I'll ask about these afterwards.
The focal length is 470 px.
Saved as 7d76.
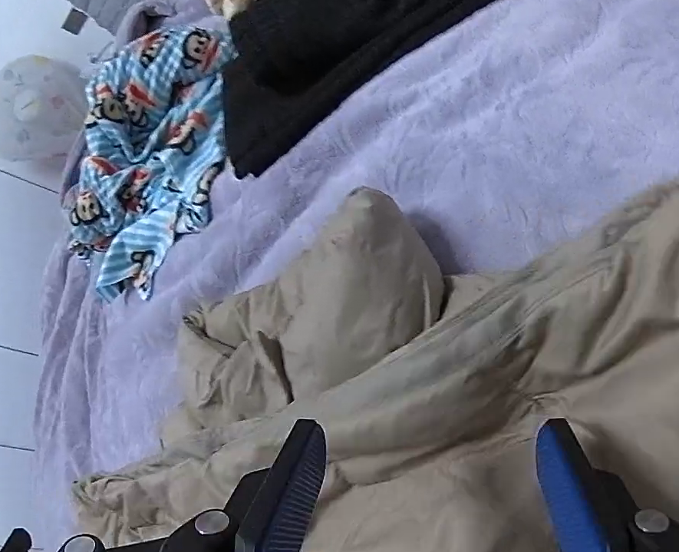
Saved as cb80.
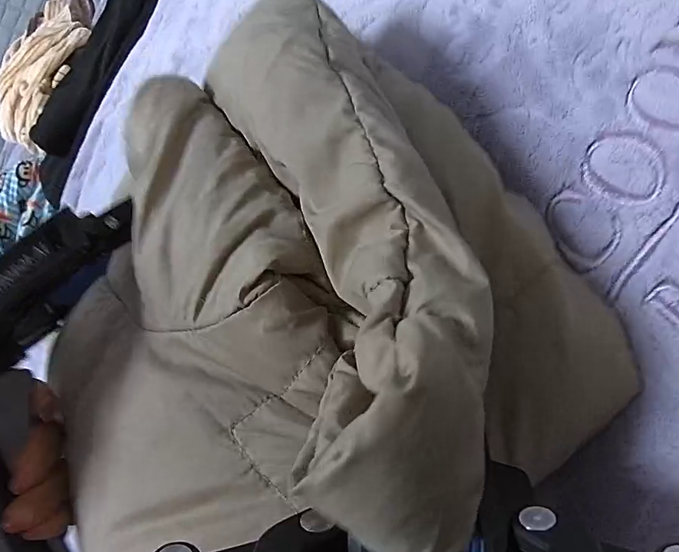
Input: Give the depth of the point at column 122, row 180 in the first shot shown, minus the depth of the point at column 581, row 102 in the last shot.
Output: 0.445 meters
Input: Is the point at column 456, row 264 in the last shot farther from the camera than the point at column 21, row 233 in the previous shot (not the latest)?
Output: no
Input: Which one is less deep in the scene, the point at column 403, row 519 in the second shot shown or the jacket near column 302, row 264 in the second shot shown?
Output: the point at column 403, row 519 in the second shot shown
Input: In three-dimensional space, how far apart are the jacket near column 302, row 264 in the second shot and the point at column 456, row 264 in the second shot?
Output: approx. 0.050 meters
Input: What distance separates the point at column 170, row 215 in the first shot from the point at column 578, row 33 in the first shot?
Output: approx. 0.449 meters
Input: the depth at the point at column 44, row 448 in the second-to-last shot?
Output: approx. 0.785 meters
